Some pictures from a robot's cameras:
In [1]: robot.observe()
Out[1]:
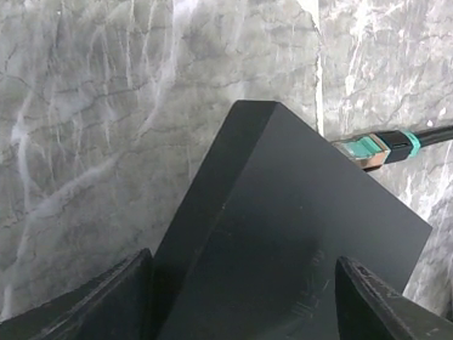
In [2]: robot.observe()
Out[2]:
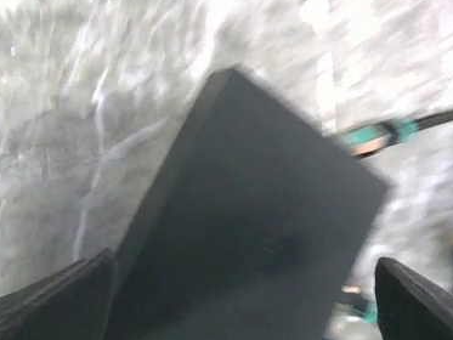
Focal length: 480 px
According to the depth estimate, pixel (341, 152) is 20.9 cm from the camera.
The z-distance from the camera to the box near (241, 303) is 19.1 cm.
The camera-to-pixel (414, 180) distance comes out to 26.4 cm.
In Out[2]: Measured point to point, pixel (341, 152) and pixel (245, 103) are 5.2 cm apart.
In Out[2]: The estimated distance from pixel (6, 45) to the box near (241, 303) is 12.9 cm.
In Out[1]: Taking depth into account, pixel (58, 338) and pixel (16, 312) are 6.7 cm apart.
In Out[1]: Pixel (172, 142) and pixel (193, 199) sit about 2.0 cm from each other.
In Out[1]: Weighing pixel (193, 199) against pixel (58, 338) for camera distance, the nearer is pixel (58, 338).
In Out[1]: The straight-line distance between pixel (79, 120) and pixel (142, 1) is 4.0 cm.
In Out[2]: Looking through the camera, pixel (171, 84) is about 20.1 cm away.
